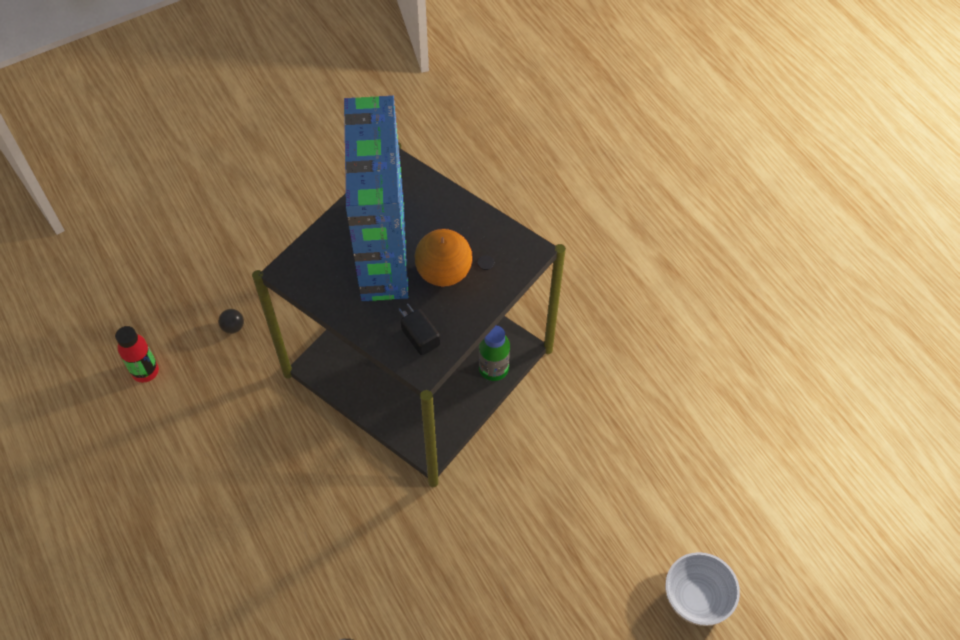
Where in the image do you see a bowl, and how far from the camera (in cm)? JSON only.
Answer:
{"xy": [702, 589], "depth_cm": 149.1}

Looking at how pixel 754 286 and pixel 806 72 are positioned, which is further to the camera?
pixel 806 72

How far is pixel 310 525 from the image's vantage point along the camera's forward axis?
1.540 metres

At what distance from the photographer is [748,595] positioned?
4.892 ft

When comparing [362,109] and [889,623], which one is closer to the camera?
[362,109]

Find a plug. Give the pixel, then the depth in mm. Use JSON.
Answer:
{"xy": [419, 330], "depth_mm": 1351}

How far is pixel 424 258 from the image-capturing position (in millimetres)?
1376

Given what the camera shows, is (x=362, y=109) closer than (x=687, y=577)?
Yes

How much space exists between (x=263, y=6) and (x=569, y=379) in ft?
3.248

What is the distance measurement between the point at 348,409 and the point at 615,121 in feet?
2.414

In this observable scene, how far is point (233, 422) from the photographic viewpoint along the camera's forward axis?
1.624m

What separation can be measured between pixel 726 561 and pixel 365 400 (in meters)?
0.575

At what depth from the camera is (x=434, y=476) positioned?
153.9 centimetres

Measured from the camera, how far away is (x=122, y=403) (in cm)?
164.0

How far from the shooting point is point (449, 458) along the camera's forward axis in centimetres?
157.7

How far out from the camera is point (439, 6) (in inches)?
82.31

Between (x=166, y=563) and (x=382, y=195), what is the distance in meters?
0.644

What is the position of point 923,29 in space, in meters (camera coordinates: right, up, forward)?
(0.851, 0.557, 2.065)

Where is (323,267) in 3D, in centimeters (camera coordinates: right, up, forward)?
(-20.9, 7.0, 143.7)
